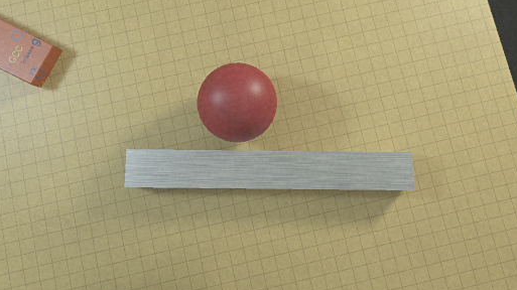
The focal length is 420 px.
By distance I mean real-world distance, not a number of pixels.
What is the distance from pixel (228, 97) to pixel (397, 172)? around 13.4 centimeters
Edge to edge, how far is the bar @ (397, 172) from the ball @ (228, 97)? around 0.7 centimeters
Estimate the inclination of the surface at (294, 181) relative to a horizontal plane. around 0 deg
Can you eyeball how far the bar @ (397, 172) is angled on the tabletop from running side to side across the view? around 1 deg
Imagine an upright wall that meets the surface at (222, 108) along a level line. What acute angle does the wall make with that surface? around 67 deg
